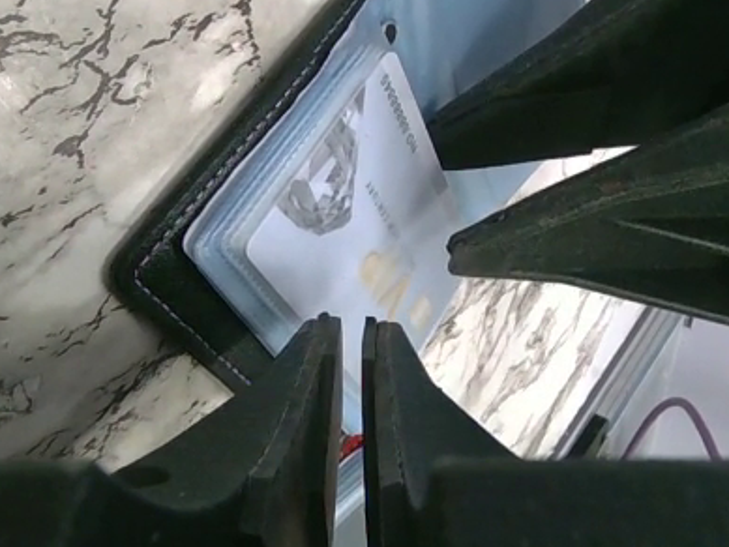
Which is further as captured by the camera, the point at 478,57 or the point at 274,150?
the point at 478,57

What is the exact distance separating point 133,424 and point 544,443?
320 mm

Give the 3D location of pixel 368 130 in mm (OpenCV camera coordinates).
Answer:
(1, -30, 155)

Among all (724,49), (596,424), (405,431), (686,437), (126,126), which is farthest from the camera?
(686,437)

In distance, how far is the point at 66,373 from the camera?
12.9 centimetres

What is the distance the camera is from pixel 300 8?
0.144 m

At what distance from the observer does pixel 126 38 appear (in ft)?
0.380

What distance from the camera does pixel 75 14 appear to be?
0.353 ft

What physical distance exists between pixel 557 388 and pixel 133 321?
1.021ft

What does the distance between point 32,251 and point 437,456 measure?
0.241ft

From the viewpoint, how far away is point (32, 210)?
0.114 metres

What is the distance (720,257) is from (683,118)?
42 millimetres

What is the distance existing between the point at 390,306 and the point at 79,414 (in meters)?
0.082

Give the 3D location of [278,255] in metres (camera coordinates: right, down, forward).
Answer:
(-0.017, -0.004, 0.147)

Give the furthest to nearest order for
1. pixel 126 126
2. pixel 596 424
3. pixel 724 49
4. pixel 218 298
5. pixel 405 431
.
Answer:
pixel 596 424 → pixel 724 49 → pixel 218 298 → pixel 126 126 → pixel 405 431

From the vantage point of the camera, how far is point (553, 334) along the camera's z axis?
0.363 meters

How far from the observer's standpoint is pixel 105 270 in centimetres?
12.9

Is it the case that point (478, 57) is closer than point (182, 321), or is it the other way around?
point (182, 321)

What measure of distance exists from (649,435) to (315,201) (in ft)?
2.171

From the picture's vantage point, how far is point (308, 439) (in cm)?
10.5

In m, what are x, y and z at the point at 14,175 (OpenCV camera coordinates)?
(-0.052, -0.015, 0.109)

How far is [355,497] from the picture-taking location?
21.0 cm

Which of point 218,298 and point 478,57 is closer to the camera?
point 218,298
